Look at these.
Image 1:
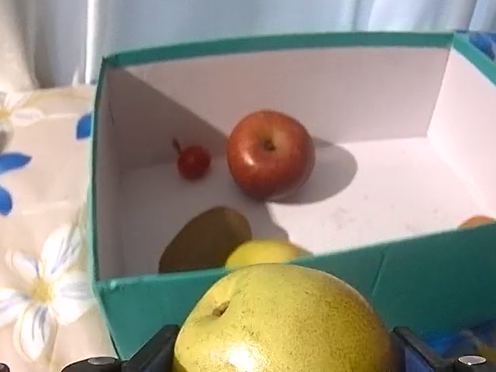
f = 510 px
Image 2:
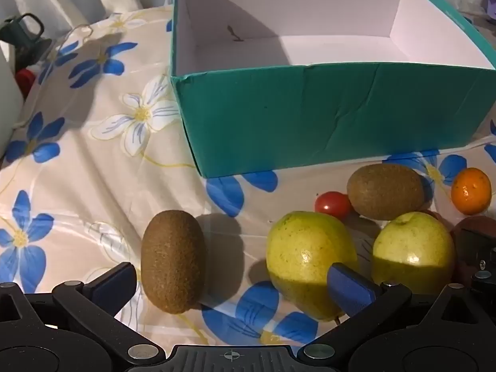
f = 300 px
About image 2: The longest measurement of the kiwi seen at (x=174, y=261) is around 7.0 cm.
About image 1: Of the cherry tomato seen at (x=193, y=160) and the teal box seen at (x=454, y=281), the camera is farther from the cherry tomato.
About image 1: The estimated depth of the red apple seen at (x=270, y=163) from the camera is 35.5 cm.
